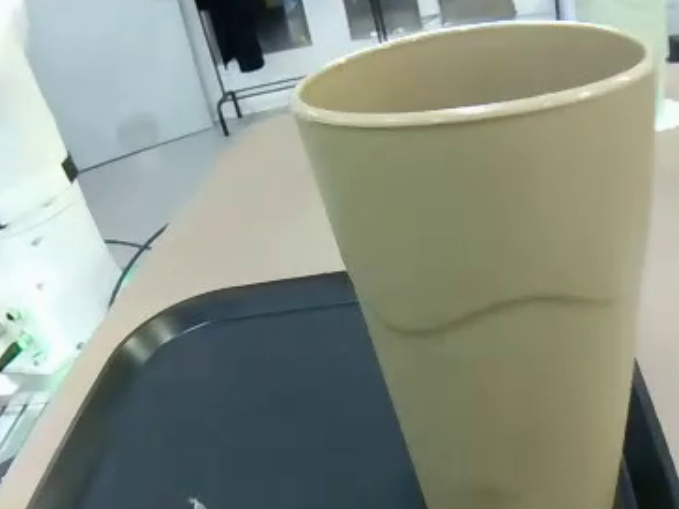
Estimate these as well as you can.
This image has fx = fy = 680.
[request] The point at (107, 113) farther than the point at (341, 421) by? Round it. Use a full sentence.
[reply] Subtracting the depth of the point at (341, 421) from that of the point at (107, 113) gives 3.75 m.
[request] Along the viewing direction, how far away is the tray at (257, 442)? Round it. Use a full sentence.
[reply] The tray at (257, 442) lies at roughly 0.28 m from the camera.
[request] Need to know the nearer one: the point at (507, 431) or the point at (36, 57). Use a full sentence.
[reply] The nearer to the camera, of the point at (507, 431) and the point at (36, 57), is the point at (507, 431).
[request] Along the viewing direction, how far away is the tan cup at (507, 292)? Round it. Use a full sentence.
[reply] The tan cup at (507, 292) is at a depth of 0.14 m.
[request] Determine whether the point at (219, 47) is positioned at a distance of less than 2.5 m from the camera. True or false?
[reply] False.
[request] distance from camera to the point at (563, 36)? Round it. Use a full sentence.
[reply] As far as I can tell, the point at (563, 36) is 0.17 m from the camera.
